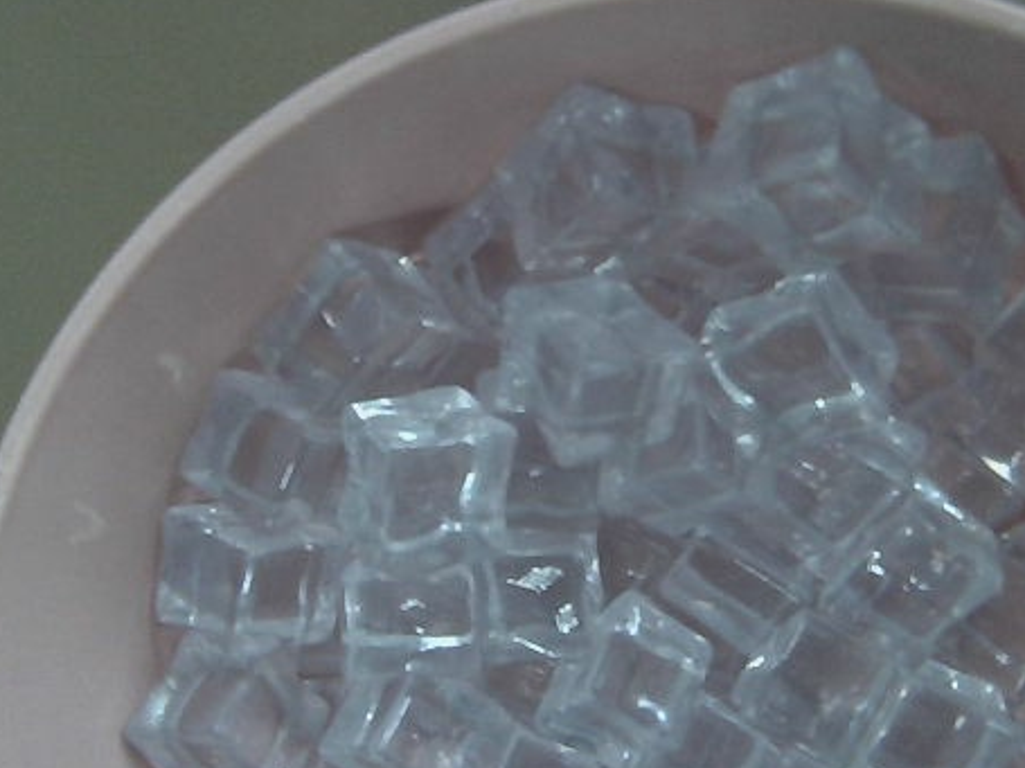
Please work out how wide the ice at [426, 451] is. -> 0.027 meters
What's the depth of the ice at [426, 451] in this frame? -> 0.176 meters
